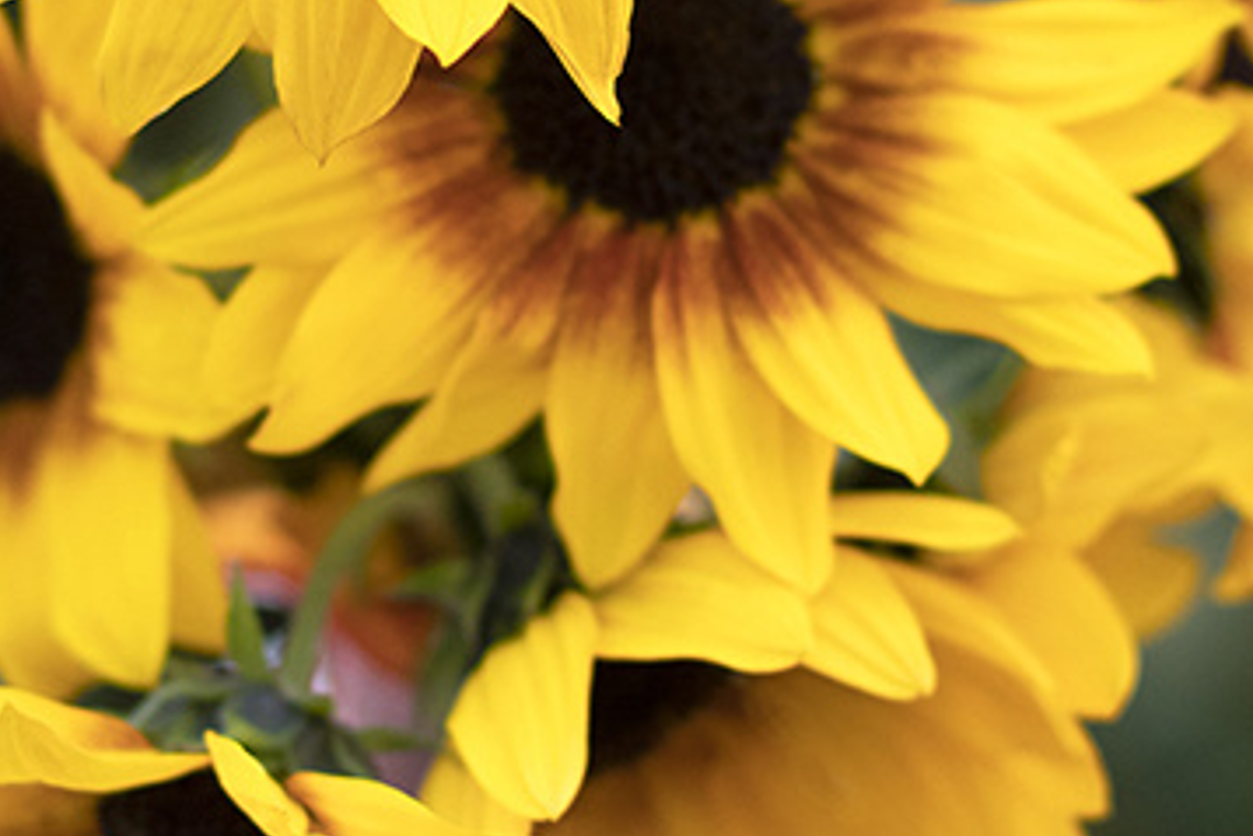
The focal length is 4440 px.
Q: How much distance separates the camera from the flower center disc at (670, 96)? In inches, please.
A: About 17.9 in.
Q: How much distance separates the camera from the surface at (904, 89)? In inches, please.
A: About 18.1 in.
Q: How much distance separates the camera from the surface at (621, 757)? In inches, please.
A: About 19.3 in.
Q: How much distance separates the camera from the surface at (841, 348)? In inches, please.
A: About 17.5 in.
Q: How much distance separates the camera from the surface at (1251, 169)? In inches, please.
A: About 18.9 in.
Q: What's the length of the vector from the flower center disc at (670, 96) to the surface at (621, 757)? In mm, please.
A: About 80 mm.
